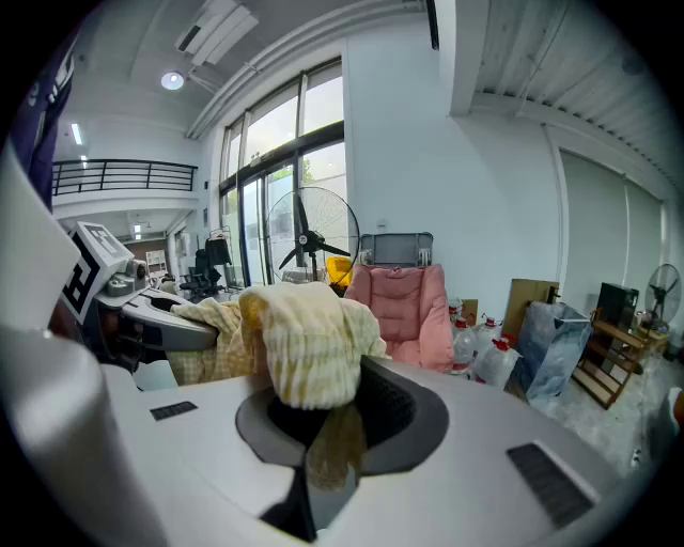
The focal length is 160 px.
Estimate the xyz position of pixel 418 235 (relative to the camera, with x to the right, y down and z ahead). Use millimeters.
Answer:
(661, -350, 1347)

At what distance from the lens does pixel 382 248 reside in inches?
59.12

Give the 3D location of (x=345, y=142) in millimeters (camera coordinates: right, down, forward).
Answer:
(19, -1557, 1595)

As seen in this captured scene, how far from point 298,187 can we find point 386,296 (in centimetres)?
214.4

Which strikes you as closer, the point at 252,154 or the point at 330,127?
the point at 330,127

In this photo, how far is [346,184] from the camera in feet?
5.540

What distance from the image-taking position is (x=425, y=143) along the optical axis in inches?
50.38

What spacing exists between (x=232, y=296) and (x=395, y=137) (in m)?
3.965

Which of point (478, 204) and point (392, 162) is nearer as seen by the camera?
point (478, 204)

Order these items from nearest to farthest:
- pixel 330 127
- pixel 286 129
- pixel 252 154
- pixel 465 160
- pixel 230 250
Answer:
1. pixel 465 160
2. pixel 330 127
3. pixel 286 129
4. pixel 252 154
5. pixel 230 250

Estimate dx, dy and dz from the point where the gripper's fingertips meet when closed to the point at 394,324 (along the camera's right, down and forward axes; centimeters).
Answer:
(34.5, 27.7, 92.2)

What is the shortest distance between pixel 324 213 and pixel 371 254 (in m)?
1.100

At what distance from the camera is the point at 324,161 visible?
6.959 feet

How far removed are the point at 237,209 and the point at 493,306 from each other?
4.396m

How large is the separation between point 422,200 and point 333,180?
4.259ft

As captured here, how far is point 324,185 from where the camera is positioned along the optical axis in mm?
2182

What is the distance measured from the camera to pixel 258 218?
2757mm

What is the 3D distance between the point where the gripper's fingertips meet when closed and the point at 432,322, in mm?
878

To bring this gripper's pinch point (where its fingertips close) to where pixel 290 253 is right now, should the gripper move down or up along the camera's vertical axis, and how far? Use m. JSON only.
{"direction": "up", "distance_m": 0.218}

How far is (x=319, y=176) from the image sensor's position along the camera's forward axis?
2194 mm

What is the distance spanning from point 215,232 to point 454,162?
4.519 metres

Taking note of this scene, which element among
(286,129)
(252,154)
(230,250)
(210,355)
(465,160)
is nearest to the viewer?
(210,355)

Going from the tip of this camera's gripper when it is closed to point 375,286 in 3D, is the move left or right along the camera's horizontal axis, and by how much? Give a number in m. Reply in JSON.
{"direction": "right", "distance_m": 0.237}

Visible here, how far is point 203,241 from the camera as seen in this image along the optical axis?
337.4 cm

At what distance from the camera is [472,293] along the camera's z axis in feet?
4.508

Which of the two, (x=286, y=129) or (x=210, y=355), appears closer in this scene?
(x=210, y=355)

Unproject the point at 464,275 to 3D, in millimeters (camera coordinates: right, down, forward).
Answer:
(1188, 3, 1388)
